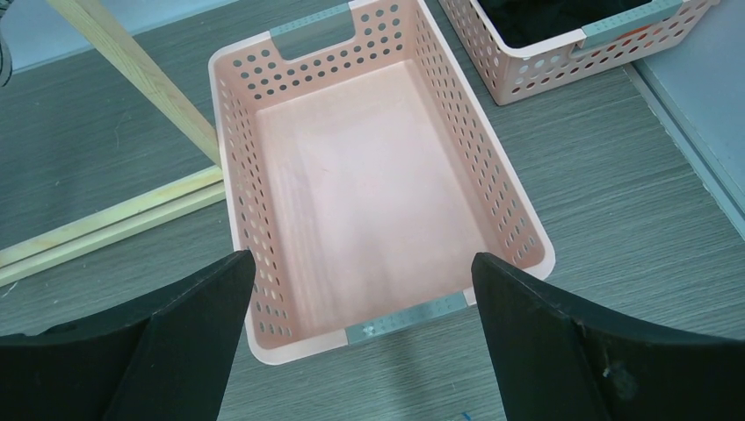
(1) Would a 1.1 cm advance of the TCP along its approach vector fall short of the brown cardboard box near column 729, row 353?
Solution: I can't answer that: there isn't a brown cardboard box in the photo.
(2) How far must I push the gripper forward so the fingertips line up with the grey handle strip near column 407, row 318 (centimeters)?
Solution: It's 2.2 cm.
